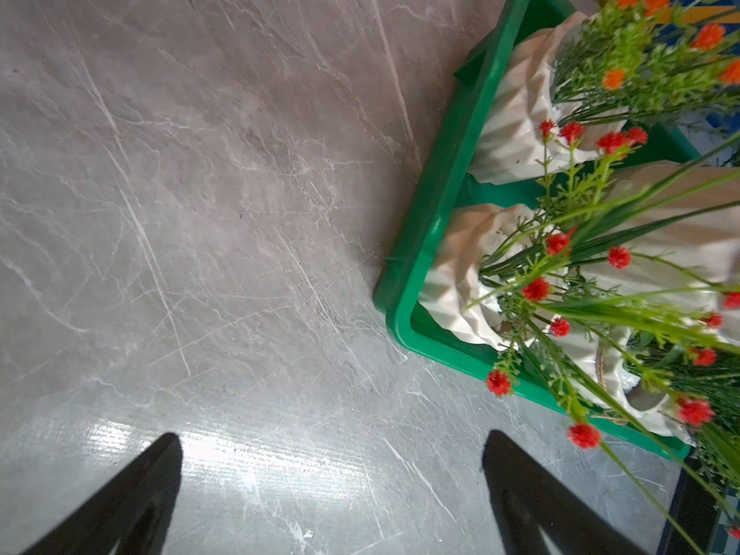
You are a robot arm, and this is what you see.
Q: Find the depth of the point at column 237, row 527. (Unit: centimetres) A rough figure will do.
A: 22 cm
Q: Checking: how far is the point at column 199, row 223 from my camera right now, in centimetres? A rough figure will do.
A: 19 cm
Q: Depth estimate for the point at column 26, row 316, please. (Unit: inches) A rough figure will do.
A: 6 in
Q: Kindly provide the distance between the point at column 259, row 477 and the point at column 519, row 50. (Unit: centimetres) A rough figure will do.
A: 33 cm
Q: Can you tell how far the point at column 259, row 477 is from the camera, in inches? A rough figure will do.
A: 9 in
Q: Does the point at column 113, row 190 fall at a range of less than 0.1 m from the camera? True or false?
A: false
